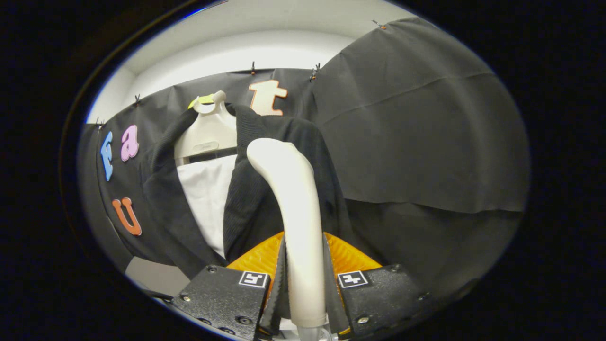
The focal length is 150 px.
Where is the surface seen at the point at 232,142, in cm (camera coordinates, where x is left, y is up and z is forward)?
(12.0, 5.7, 22.3)

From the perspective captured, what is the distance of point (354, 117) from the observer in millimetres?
511

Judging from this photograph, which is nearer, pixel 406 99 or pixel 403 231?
pixel 406 99

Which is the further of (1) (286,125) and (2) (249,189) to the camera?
(1) (286,125)

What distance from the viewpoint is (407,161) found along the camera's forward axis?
0.367 meters

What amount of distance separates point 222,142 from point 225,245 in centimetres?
19.4

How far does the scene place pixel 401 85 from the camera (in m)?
0.308

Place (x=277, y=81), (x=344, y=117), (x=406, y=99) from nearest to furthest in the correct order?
(x=406, y=99)
(x=344, y=117)
(x=277, y=81)

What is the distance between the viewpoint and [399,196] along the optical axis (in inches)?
15.92

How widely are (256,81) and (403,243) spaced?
3.694 ft

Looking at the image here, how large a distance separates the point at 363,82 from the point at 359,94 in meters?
0.057

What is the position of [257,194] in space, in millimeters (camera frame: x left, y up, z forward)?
(70, -33, 207)

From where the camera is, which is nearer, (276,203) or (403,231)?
(276,203)

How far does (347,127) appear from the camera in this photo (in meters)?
0.557

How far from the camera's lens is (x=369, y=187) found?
490 mm

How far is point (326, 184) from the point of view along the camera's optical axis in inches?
9.89

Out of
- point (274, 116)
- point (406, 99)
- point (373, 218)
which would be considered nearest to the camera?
point (274, 116)

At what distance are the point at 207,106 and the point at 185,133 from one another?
7.0cm

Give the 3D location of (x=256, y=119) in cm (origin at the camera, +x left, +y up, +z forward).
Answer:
(8.4, 10.3, 22.9)

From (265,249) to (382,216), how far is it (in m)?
0.489

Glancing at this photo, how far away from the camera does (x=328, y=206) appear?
0.248 m

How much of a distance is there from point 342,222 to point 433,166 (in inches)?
11.51

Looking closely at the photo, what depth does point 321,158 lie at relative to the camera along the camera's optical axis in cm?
25.9
